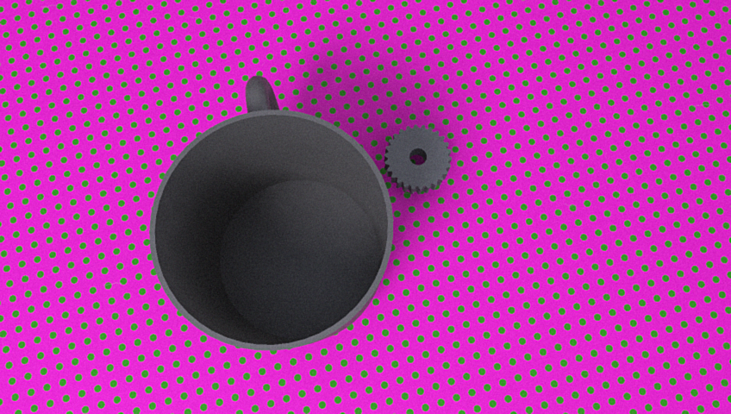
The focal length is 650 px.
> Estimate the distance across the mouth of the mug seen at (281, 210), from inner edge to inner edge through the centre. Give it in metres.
0.089 m
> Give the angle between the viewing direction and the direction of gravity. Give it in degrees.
11°
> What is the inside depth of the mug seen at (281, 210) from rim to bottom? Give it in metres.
0.100 m
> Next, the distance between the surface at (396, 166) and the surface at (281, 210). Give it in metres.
0.066 m
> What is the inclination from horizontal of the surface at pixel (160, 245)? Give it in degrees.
89°
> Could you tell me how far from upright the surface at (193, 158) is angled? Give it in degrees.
1°
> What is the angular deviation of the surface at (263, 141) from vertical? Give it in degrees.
1°
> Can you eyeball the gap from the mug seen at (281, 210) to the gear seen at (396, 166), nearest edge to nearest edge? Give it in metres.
0.020 m
